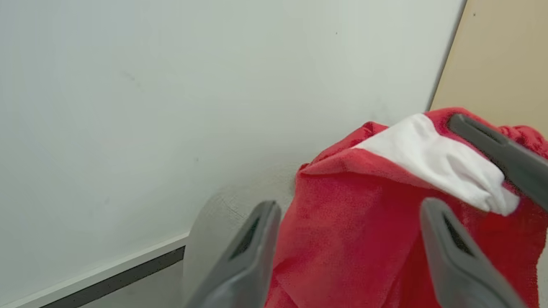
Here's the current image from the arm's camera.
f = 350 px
In the depth comparison of the garment at (348, 268) and pixel (174, 255), the closer one is the garment at (348, 268).
The garment at (348, 268) and pixel (245, 191) sit about 38 centimetres from each other.
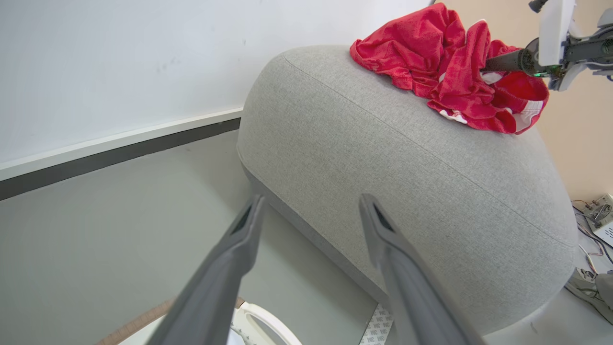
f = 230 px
In the depth comparison of pixel (384, 257) and the clothing at (431, 57), the closer one is pixel (384, 257).
Pixel (409, 150) and the clothing at (431, 57) sit about 15 centimetres from each other.
